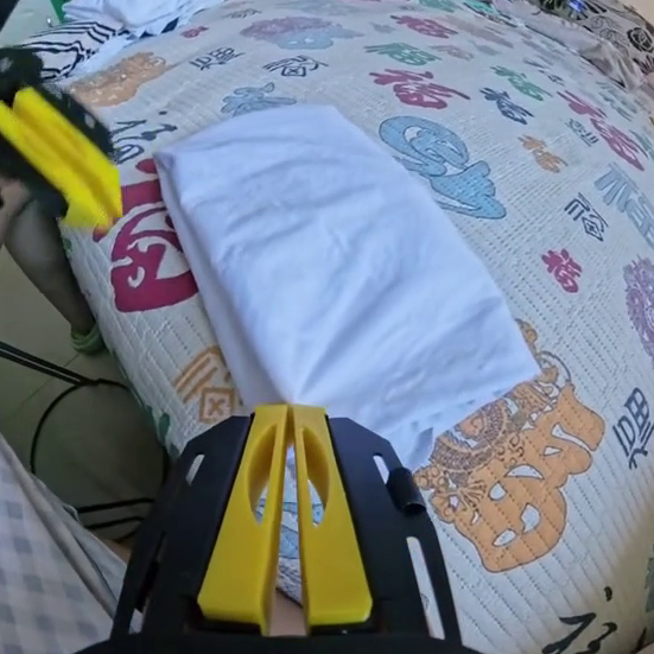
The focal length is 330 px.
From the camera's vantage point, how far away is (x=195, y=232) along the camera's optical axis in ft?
0.887

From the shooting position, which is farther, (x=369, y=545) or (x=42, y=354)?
(x=42, y=354)

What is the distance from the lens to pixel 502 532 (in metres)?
0.220

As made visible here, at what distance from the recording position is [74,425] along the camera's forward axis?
75.9 centimetres

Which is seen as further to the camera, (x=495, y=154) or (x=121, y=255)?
(x=495, y=154)

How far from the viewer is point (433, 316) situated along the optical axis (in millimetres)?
253

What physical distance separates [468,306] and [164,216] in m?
0.288

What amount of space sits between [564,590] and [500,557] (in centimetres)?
9.2

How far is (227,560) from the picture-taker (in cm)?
5.5

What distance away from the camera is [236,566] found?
5.4 cm

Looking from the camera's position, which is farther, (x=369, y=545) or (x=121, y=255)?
(x=121, y=255)

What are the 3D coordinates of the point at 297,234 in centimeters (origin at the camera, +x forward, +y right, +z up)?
(26.3, -2.2, 7.4)

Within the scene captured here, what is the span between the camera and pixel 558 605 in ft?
0.626

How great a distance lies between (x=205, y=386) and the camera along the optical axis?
24.4 centimetres

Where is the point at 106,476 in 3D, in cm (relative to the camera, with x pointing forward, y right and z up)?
(71.8, -61.3, -38.3)

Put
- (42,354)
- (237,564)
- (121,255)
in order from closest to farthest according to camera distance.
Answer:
(237,564), (121,255), (42,354)

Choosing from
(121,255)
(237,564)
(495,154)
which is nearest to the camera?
(237,564)

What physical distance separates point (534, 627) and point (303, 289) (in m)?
0.358

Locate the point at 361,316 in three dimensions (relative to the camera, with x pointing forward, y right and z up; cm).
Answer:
(24.3, 2.5, 0.8)

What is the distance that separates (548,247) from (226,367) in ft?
1.200

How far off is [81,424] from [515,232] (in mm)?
1073

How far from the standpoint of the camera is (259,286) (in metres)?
0.241

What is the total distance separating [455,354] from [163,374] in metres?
0.231
